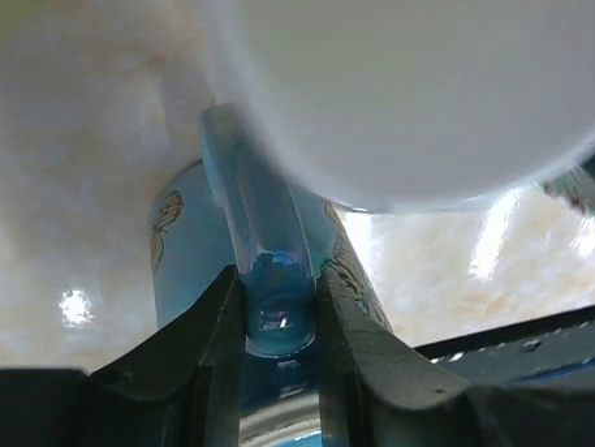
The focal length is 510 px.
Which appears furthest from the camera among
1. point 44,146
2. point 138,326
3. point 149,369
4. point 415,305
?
point 415,305

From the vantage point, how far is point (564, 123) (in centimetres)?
9.0

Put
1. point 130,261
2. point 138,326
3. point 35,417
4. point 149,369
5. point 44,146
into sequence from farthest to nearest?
1. point 138,326
2. point 130,261
3. point 44,146
4. point 149,369
5. point 35,417

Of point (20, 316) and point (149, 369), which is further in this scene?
point (20, 316)

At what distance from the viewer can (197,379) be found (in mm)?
75

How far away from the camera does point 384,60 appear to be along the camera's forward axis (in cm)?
8.4

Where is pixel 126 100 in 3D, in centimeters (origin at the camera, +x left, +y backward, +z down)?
(6.3, -18.5, -4.5)

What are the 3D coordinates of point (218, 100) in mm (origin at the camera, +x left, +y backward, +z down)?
(31, -195, -47)

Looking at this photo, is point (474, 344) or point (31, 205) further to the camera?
point (474, 344)

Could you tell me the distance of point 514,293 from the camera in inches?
13.61

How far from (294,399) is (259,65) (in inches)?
3.66

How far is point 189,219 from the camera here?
19.6cm

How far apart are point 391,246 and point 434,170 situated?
0.19m

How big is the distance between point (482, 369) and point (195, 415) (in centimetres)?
37.5

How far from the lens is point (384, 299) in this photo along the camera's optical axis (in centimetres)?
31.0

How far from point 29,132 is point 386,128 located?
0.492 ft

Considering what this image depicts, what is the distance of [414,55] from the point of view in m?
0.09

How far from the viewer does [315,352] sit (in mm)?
137

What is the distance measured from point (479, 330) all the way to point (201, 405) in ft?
1.08

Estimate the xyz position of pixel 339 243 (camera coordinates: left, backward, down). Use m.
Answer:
(-0.013, -0.166, 0.006)

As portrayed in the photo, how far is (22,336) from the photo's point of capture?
24.9cm

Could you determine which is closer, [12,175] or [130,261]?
[12,175]
